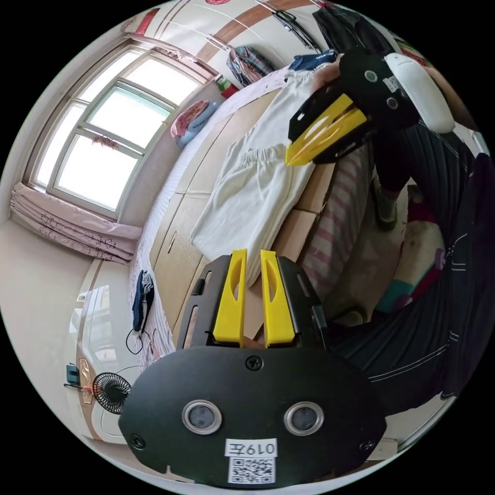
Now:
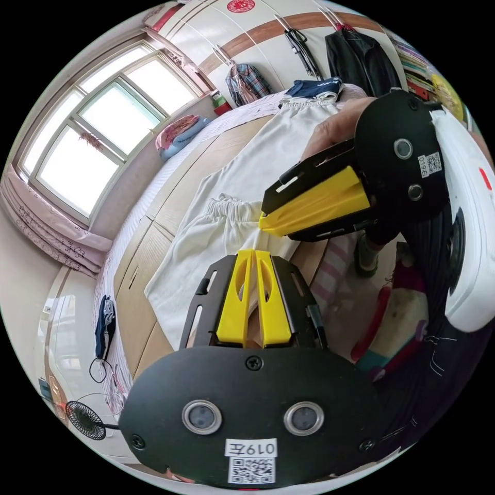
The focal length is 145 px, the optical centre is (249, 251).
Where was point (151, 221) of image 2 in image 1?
[182, 195]
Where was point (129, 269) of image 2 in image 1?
[166, 238]
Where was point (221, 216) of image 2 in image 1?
[253, 161]
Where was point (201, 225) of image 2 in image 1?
[237, 171]
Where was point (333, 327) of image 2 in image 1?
[361, 280]
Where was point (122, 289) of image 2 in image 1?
[161, 256]
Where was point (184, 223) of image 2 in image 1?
[220, 177]
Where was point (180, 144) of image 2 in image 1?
[195, 129]
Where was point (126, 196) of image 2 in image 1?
[149, 186]
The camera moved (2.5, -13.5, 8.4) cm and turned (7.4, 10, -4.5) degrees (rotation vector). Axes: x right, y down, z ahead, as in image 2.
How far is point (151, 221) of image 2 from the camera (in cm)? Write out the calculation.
Match in image 1: (182, 195)
Lens distortion: too large to triangulate
Estimated depth ~ 77.2 cm
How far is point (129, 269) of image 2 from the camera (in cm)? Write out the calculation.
Match in image 1: (166, 238)
Lens distortion: too large to triangulate
Estimated depth ~ 68.9 cm
